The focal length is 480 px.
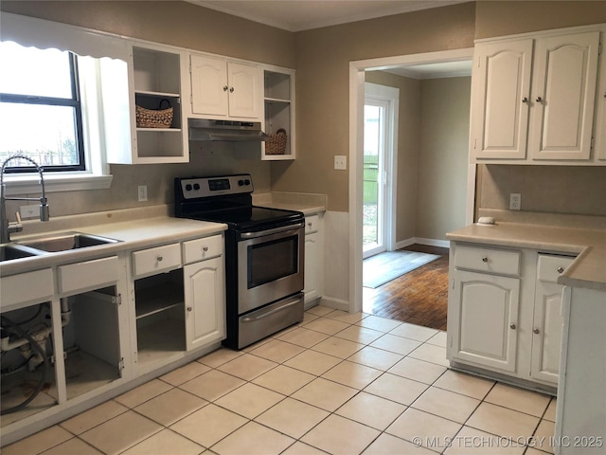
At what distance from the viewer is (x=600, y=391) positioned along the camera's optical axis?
187 centimetres

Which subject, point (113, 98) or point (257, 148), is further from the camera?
point (257, 148)

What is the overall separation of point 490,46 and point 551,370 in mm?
1951

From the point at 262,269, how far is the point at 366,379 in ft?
3.51

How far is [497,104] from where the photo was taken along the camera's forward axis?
119 inches

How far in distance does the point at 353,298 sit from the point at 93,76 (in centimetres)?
262

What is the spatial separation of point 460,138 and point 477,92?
11.8 feet

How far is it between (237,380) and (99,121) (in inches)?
74.0

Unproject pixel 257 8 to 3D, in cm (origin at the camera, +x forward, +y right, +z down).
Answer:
(365, -35, -165)

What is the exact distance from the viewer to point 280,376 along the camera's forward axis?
3.04 m

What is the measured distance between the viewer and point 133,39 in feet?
10.0

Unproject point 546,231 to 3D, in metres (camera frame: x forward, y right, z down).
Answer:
(3.00, 1.51, 0.03)

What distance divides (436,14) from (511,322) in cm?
221

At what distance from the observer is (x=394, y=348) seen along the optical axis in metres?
3.47

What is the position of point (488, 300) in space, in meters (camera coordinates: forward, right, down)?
(2.89, 1.10, 0.43)

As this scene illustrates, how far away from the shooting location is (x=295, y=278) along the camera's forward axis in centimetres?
384

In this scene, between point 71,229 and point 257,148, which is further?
point 257,148

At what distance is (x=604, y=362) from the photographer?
185 centimetres

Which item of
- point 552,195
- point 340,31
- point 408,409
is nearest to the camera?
point 408,409

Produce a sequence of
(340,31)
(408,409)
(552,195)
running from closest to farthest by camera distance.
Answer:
(408,409) → (552,195) → (340,31)

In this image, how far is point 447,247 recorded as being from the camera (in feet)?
22.2

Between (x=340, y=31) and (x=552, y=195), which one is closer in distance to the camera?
(x=552, y=195)

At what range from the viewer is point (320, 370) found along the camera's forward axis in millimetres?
3127
